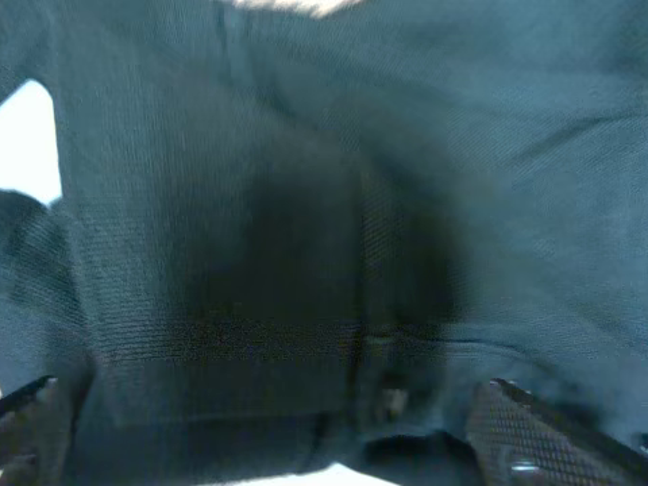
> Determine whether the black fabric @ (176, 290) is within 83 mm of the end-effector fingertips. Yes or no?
Yes.
